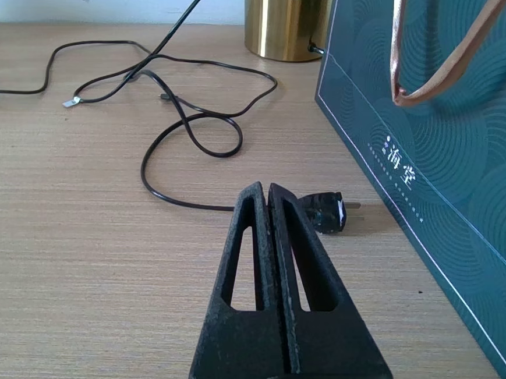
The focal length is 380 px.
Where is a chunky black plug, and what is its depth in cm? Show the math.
Location: (326, 212)
Opposite edges: (319, 192), (330, 234)
Size in pixels = sqrt((330 - 319)**2 + (234 - 192)**2) = 43 px
Physical size ~ 3.2 cm
Depth = focal length * physical size / size in pixels = 380 * 3.2 / 43 = 28.3 cm
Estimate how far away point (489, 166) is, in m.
0.20
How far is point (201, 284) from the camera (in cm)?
25.8
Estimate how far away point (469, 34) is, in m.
0.15
